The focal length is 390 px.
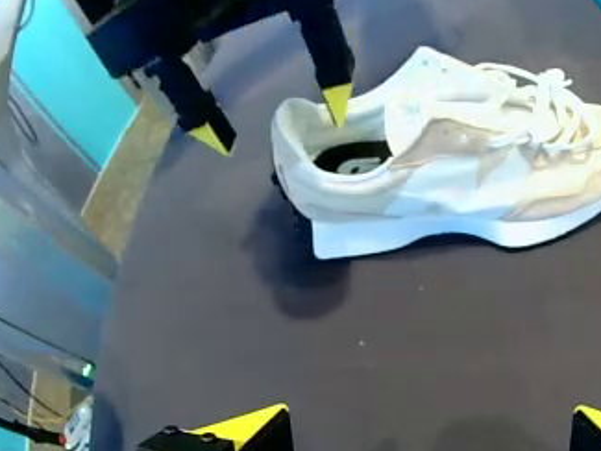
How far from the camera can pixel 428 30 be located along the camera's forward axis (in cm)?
46.3

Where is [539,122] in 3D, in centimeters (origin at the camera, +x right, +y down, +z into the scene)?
(14.0, -6.8, 20.1)

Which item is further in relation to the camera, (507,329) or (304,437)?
(304,437)

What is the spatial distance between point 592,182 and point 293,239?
0.816 feet

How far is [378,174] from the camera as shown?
0.770ft

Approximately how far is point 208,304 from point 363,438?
0.614ft

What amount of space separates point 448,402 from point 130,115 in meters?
2.895

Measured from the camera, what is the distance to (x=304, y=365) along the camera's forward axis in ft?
0.920

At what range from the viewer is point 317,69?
22.1 cm

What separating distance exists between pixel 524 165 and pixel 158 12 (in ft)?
0.735

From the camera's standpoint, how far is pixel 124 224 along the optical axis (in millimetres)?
1907

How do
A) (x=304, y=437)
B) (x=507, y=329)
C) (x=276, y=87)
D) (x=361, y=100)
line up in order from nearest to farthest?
(x=507, y=329)
(x=304, y=437)
(x=361, y=100)
(x=276, y=87)

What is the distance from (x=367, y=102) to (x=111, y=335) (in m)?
0.354

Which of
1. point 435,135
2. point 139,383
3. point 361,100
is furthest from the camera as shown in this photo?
point 139,383

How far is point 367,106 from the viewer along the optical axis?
28.1cm

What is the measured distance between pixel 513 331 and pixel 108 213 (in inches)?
88.30

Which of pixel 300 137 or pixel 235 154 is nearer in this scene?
pixel 300 137

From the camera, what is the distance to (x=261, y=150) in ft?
1.434

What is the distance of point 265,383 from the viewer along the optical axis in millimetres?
286

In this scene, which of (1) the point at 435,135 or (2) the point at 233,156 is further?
(2) the point at 233,156

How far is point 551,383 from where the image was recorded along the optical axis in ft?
0.644

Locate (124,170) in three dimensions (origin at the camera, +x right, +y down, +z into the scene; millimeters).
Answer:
(-1112, -350, 2234)

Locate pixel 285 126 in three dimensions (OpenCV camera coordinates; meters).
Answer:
(-0.012, -0.065, 0.256)
